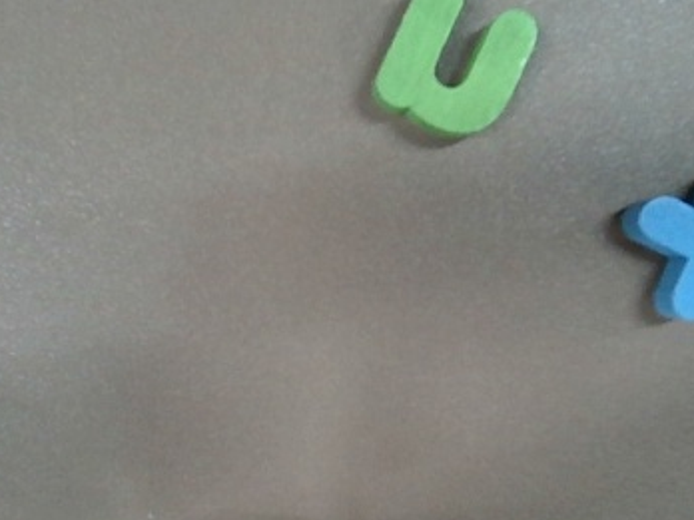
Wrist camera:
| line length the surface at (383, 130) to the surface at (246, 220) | 31 mm |
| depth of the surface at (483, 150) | 150 mm |
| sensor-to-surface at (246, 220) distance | 147 mm |
